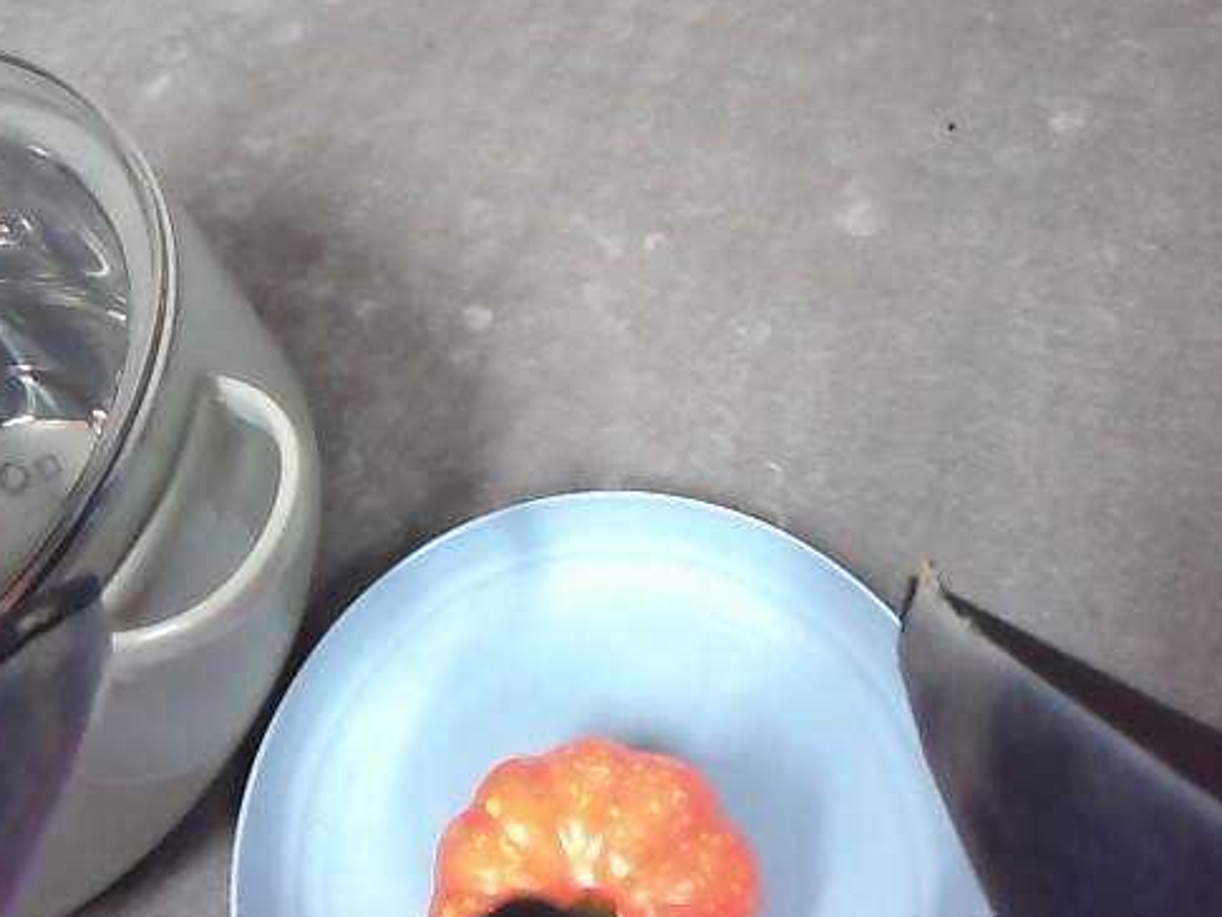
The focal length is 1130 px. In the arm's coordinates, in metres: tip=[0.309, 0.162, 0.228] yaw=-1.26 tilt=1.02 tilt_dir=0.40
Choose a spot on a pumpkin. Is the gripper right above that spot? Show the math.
Pumpkin: pixel (603, 855)
Spot straight below the gripper: (590, 910)
Offset right in the picture ≈ 0.004 m
Offset up in the picture ≈ 0.011 m
Picture right, in the arm's axes = (cos(yaw), sin(yaw)) = (cos(-1.26), sin(-1.26)) = (0.306, -0.952)
Picture up, in the arm's axes = (-sin(yaw), cos(yaw)) = (0.952, 0.306)
Move = offset right × picture right + offset up × picture up = 0.004 × (0.306, -0.952) + 0.011 × (0.952, 0.306) = (0.012, 0.000) m
Target = tip + move = (0.309, 0.162) + (0.012, 0.000) = (0.321, 0.162) m
Distance to move = √(0.012² + 0.000²) = 0.012 m
Lined up (within 0.02 m)? 0.012 < 0.02, so yes
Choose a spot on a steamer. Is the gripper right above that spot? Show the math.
Steamer: pixel (200, 615)
Spot straight below the gripper: (590, 910)
Offset right in the picture ≈ -0.077 m
Offset up in the picture ≈ 0.046 m
Picture right, in the arm's axes = (cos(yaw), sin(yaw)) = (cos(-1.26), sin(-1.26)) = (0.306, -0.952)
Picture up, in the arm's axes = (-sin(yaw), cos(yaw)) = (0.952, 0.306)
Move = offset right × picture right + offset up × picture up = -0.077 × (0.306, -0.952) + 0.046 × (0.952, 0.306) = (0.020, 0.087) m
Target = tip + move = (0.309, 0.162) + (0.020, 0.087) = (0.329, 0.249) m
Distance to move = √(0.020² + 0.087²) = 0.089 m
Lined up (within 0.02 m)? 0.089 ≥ 0.02, so no
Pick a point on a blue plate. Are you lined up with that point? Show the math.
Blue plate: pixel (568, 615)
Spot straight below the gripper: (590, 910)
Offset right in the picture ≈ -0.006 m
Offset up in the picture ≈ 0.094 m
Picture right, in the arm's axes = (cos(yaw), sin(yaw)) = (cos(-1.26), sin(-1.26)) = (0.306, -0.952)
Picture up, in the arm's axes = (-sin(yaw), cos(yaw)) = (0.952, 0.306)
Move = offset right × picture right + offset up × picture up = -0.006 × (0.306, -0.952) + 0.094 × (0.952, 0.306) = (0.088, 0.034) m
Target = tip + move = (0.309, 0.162) + (0.088, 0.034) = (0.397, 0.196) m
Distance to move = √(0.088² + 0.034²) = 0.094 m
Lined up (within 0.02 m)? 0.094 ≥ 0.02, so no
